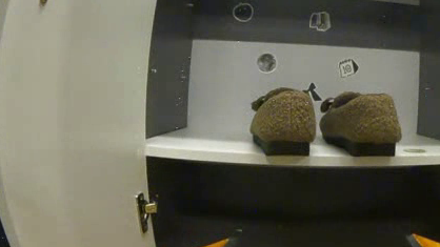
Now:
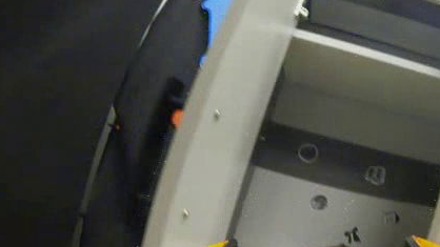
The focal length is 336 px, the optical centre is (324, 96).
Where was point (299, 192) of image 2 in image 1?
[243, 56]
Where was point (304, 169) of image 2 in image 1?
[243, 30]
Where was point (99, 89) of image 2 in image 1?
hidden
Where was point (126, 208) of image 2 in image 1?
hidden
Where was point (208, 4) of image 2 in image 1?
out of view
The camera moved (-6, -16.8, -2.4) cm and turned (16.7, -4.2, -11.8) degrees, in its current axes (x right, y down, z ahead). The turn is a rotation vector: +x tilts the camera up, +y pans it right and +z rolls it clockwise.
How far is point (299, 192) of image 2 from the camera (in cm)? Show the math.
In image 1: (243, 56)
Lens distortion: too large to triangulate
Depth by eye: about 73.8 cm
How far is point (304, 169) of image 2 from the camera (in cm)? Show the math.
In image 1: (243, 30)
Lens distortion: too large to triangulate
Depth by eye: about 75.3 cm
